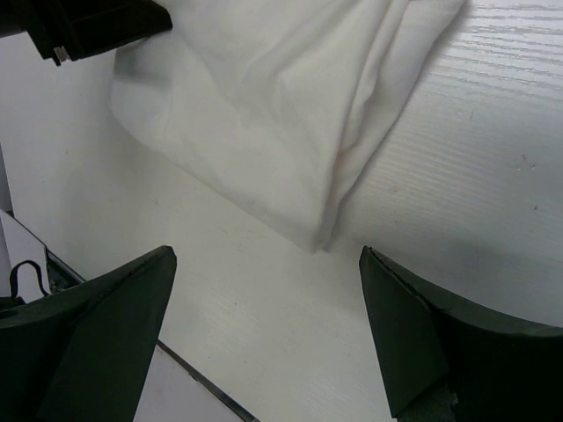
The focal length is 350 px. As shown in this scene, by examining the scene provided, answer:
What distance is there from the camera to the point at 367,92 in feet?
0.63

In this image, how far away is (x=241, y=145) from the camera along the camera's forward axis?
0.26 m

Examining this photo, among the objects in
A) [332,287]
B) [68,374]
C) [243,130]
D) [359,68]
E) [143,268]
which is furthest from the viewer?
[332,287]

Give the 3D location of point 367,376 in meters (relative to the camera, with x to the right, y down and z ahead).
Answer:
(0.070, 0.131, 0.280)

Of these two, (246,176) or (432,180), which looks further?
(246,176)

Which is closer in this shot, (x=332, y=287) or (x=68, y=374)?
(x=68, y=374)

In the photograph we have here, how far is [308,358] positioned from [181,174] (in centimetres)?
21.6

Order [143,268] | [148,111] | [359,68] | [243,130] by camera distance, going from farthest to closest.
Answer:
[148,111]
[243,130]
[359,68]
[143,268]

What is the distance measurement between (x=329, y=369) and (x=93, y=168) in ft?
1.25

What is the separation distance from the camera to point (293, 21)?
19.4cm

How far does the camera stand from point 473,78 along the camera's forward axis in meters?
0.19

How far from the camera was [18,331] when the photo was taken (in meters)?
0.06

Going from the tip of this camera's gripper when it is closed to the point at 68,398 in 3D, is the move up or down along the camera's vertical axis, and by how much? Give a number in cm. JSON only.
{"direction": "down", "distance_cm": 2.4}

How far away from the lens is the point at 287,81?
20.5cm

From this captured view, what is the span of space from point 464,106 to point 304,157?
95 mm

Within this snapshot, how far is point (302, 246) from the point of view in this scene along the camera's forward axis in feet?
0.84

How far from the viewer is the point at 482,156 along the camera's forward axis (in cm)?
19.3

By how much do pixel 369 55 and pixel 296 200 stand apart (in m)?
0.10

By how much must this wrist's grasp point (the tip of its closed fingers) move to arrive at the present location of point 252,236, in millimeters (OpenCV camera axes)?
(-21, 2, 166)

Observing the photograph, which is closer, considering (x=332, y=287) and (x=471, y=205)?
(x=471, y=205)

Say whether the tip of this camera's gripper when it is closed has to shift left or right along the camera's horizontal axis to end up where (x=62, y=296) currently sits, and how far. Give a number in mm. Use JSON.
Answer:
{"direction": "left", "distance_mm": 52}

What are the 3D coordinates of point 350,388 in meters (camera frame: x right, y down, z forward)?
(0.059, 0.147, 0.293)

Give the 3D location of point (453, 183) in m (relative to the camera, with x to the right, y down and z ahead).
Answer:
(0.103, -0.020, 0.206)

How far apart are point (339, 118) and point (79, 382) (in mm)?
170

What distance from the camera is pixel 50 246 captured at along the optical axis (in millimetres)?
609

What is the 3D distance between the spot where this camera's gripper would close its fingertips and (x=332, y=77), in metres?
0.11

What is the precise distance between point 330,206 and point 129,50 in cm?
22.8
